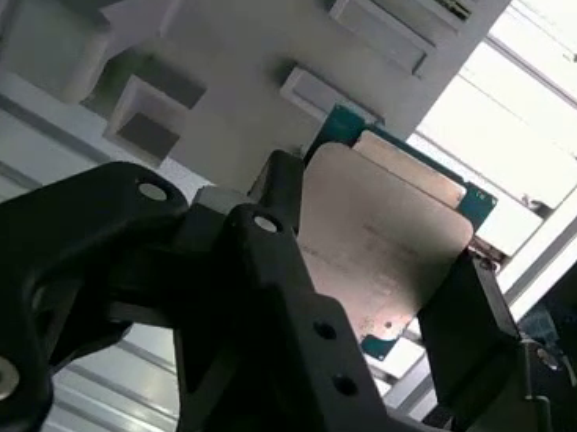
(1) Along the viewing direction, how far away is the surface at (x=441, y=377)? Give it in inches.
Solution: The depth is 5 in.
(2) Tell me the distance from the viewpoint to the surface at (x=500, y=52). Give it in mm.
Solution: The surface at (x=500, y=52) sits about 335 mm away.
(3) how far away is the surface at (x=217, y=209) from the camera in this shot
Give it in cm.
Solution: The depth is 12 cm.
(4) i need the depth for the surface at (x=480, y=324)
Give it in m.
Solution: Approximately 0.13 m.
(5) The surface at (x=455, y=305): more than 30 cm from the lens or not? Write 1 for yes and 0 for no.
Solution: 0
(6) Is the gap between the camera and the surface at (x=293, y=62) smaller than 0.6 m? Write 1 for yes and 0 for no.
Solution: 1
